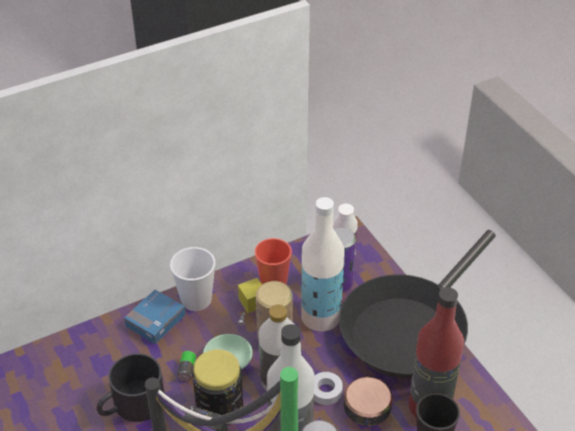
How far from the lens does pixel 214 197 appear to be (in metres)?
2.247

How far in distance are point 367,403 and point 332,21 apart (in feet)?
9.000

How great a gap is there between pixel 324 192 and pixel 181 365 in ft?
5.660

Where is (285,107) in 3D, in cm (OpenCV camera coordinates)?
(-0.5, -23.4, 217.6)

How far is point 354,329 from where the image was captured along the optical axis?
191.6 centimetres

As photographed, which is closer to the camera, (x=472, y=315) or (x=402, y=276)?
(x=402, y=276)

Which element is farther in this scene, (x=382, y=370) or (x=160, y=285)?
(x=160, y=285)

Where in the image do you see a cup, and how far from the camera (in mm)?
(273,259), 1992 mm

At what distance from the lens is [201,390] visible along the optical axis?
5.576 ft

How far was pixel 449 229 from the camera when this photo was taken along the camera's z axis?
11.027ft

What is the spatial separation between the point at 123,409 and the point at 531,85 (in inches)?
103.82

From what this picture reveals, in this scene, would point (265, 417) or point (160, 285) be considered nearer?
point (265, 417)

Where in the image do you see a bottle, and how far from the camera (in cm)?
(322, 272), 180.4 cm

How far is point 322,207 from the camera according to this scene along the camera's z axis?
1728 mm

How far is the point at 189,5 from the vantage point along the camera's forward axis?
126.43 inches

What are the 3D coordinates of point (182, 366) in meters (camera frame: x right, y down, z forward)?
(-0.190, 0.275, 1.828)

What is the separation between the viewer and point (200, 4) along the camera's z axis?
10.594ft

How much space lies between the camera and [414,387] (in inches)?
68.34

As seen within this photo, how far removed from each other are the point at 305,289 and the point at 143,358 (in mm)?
321
